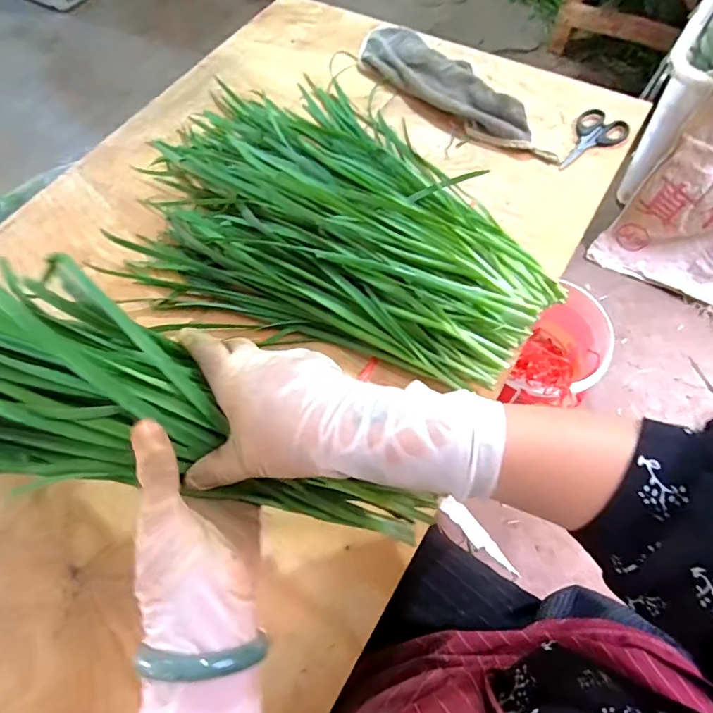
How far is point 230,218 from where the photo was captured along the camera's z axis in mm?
515

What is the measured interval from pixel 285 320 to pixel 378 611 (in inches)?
11.02

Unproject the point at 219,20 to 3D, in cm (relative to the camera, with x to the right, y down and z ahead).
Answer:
(-54.5, -133.9, 184.2)

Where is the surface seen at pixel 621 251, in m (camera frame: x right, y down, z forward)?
(0.664, -0.263, 1.162)

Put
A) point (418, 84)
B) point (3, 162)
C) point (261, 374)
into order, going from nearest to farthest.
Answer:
1. point (261, 374)
2. point (418, 84)
3. point (3, 162)

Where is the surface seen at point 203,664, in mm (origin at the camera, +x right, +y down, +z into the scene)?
(-76, 154, 232)

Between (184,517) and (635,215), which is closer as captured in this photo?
(184,517)

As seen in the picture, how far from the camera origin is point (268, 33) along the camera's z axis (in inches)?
28.99

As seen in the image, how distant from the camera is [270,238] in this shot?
0.481 m

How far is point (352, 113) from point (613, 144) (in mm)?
342

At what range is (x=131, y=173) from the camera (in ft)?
1.974

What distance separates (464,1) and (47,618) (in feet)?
7.448

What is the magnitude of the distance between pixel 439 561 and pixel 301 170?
1.407 feet

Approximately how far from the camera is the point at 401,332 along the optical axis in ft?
1.413

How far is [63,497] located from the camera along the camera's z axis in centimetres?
41.3

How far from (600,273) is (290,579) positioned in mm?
1088

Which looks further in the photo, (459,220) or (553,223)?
(553,223)

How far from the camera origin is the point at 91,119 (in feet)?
5.783

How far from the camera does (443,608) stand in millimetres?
389

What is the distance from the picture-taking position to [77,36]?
66.84 inches

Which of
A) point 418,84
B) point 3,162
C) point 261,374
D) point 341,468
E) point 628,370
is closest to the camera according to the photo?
point 341,468

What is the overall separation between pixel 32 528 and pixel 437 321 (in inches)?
15.80

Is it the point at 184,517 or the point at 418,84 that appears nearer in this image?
the point at 184,517
